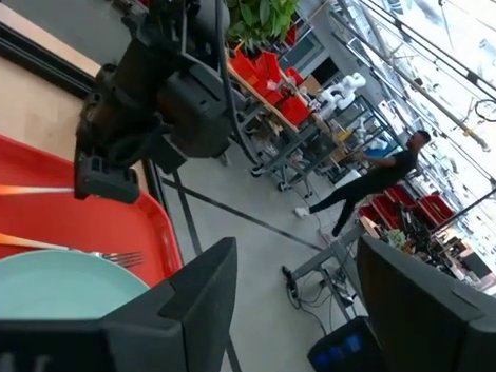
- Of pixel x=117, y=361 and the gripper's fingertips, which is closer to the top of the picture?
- the gripper's fingertips
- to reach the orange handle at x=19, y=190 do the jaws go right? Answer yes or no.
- no
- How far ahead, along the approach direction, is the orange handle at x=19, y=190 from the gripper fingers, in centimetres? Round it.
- 27 centimetres
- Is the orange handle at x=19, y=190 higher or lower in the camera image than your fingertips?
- higher
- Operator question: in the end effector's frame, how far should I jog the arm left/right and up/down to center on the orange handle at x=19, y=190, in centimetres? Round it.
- left 30 centimetres and down 8 centimetres
